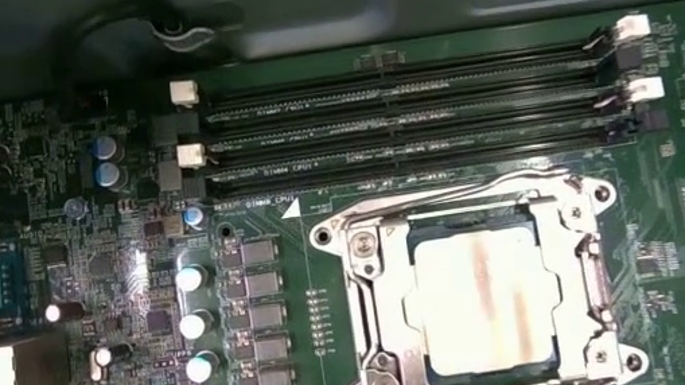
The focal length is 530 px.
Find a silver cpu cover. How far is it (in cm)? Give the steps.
Position in the image: (478, 283)
Opposite edges: (352, 323), (606, 276)
Apparent span = √((606 - 352)² + (323 - 276)²) = 258 px
True span ≈ 8.6 cm
Distance from the camera = focal length × true span / apparent span = 530 × 8.6 / 258 = 17.7 cm
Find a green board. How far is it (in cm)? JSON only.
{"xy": [684, 232], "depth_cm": 18.0}
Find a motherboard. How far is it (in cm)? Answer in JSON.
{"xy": [298, 259], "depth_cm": 17.6}
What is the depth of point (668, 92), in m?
0.183
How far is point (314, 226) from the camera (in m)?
0.177
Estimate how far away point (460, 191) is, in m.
0.176
